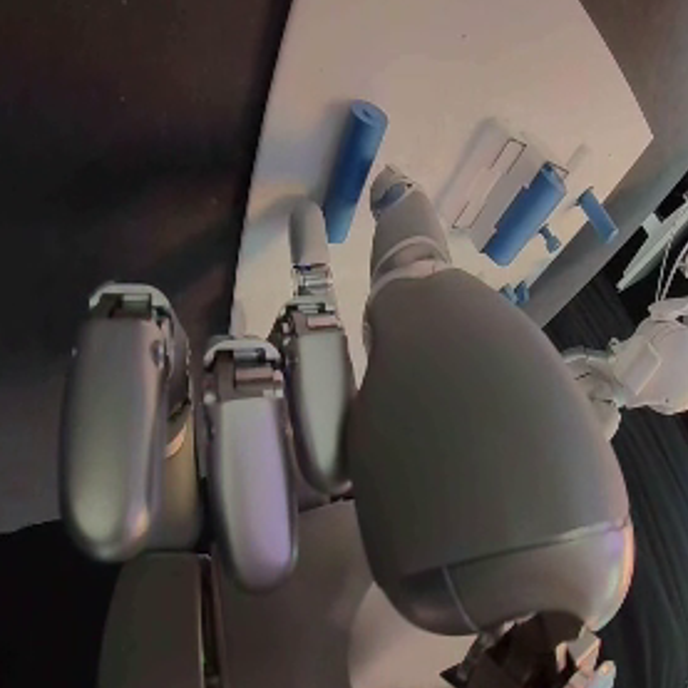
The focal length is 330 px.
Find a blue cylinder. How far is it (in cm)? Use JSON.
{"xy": [537, 202], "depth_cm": 18.3}
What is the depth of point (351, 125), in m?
0.111
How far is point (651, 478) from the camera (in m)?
1.464
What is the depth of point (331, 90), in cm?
10.6
